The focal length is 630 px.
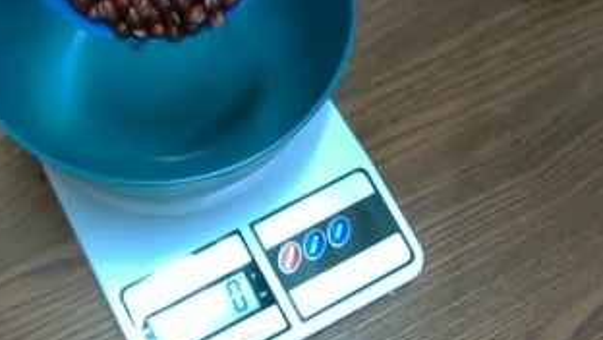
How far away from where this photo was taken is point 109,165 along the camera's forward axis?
0.307 m

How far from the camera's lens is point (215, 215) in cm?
31.8

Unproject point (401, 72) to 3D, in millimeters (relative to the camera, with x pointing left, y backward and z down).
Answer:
(-57, -388, -57)

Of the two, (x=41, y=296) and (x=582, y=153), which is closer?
(x=41, y=296)

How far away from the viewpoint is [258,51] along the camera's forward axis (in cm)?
34.2

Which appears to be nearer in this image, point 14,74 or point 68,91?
point 14,74

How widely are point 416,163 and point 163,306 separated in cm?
16.3

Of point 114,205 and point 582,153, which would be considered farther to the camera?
point 582,153

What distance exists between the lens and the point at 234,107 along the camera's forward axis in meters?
0.335

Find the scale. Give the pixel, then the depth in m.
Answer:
(323, 259), 0.321 m

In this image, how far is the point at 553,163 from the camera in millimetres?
376

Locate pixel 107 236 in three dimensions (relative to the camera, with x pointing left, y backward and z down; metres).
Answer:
(0.099, -0.308, 0.034)

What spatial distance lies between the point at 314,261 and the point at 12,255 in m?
0.161

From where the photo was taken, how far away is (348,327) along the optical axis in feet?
1.069

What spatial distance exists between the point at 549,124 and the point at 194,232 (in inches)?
8.51

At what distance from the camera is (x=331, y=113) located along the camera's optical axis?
0.347 m

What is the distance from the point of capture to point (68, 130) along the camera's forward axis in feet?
1.013

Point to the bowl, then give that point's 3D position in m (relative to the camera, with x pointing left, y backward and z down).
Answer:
[176,116], at (0.067, -0.332, -0.028)

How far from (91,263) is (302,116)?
0.129 m
